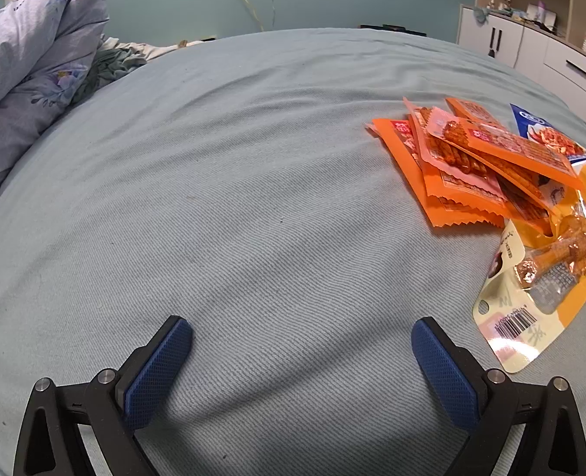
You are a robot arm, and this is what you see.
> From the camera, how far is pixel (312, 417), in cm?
8.2 cm
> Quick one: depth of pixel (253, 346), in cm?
10.0 cm
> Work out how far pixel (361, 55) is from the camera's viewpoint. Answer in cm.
37.0 cm
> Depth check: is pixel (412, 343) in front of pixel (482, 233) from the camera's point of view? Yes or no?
yes
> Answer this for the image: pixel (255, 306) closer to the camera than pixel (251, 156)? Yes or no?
yes
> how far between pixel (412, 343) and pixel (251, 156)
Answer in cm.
15.2 cm
